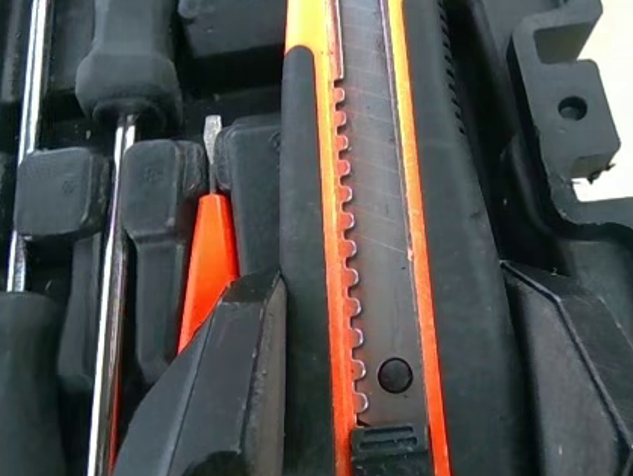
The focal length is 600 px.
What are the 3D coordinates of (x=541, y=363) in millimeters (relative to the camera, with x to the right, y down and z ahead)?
(29, 16, 75)

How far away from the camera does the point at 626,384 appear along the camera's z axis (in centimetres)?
6.1

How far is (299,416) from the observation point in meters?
0.08

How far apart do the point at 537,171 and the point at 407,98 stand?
0.094ft

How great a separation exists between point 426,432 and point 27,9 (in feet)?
0.47

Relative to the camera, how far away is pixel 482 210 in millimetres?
88

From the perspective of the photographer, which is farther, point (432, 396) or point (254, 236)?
point (254, 236)

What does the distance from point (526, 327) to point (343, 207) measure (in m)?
0.03

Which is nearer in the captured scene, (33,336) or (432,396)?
(432,396)

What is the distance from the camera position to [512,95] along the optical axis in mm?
112

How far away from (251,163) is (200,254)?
0.02 meters

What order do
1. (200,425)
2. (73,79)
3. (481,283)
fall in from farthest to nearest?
(73,79)
(481,283)
(200,425)

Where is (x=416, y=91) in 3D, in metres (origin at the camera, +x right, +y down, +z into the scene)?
(0.016, -0.023, 0.095)

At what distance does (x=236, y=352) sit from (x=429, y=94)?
5.1 cm

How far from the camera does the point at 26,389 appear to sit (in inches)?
4.41

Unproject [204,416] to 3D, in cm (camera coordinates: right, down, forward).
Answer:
(-1.2, 1.9, 6.2)

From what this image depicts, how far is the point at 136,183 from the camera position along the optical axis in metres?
0.12

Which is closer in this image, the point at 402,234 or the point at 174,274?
the point at 402,234

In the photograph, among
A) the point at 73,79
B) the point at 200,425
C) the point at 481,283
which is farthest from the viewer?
the point at 73,79

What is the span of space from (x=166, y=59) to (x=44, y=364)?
0.221 ft

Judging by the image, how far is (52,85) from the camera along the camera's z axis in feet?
0.48

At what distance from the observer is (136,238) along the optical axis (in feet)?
0.39

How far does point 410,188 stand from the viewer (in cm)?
9.0
